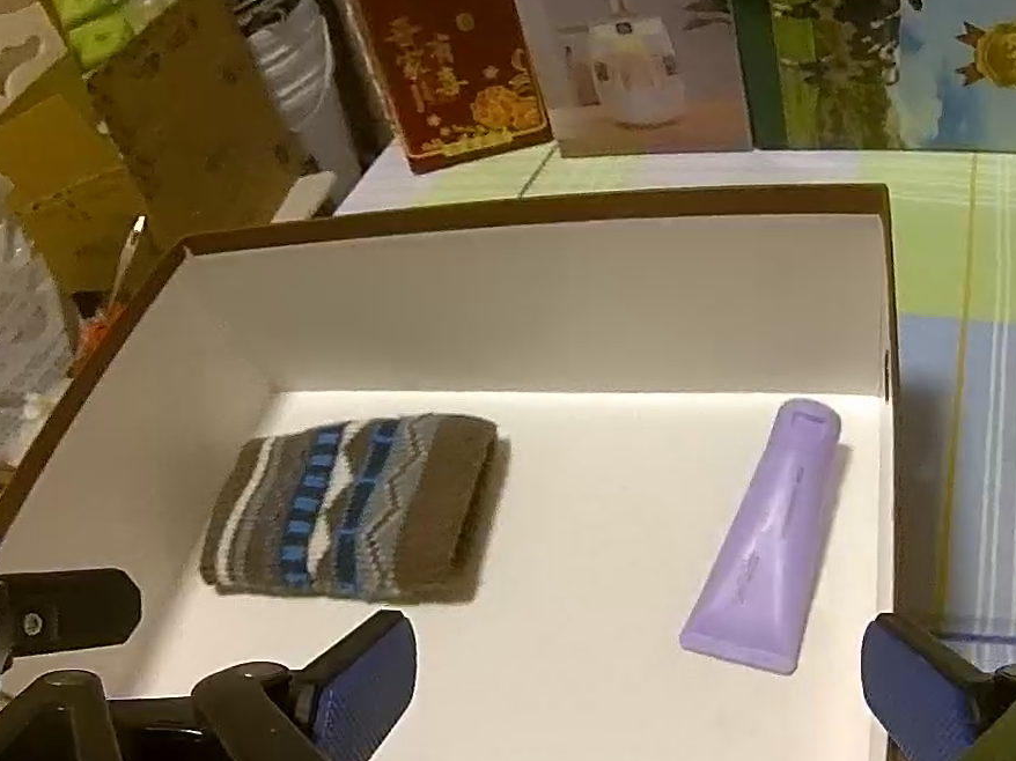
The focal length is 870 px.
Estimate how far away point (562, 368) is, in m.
0.407
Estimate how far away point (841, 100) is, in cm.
49.1
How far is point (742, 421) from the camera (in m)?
0.389
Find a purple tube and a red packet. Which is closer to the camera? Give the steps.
Purple tube: at (759, 591), depth ~ 32.2 cm
Red packet: at (439, 7), depth ~ 50.2 cm
Comparison: 32.2 < 50.2
Answer: purple tube
